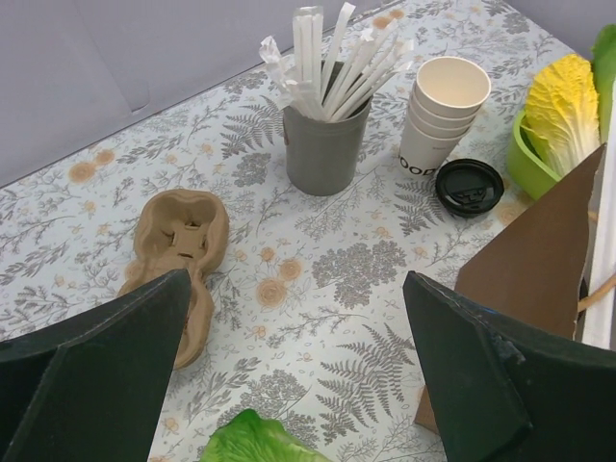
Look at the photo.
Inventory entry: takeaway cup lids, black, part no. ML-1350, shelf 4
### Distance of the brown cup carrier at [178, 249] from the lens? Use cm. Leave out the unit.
48.8

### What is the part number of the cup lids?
ML-1350

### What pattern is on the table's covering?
Ferns, dots and small speckles

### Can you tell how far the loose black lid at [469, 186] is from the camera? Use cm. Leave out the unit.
55.2

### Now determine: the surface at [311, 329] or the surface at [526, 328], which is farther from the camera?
surface at [311, 329]

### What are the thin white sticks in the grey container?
They look like paper-wrapped drinking straws.

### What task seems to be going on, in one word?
Packing

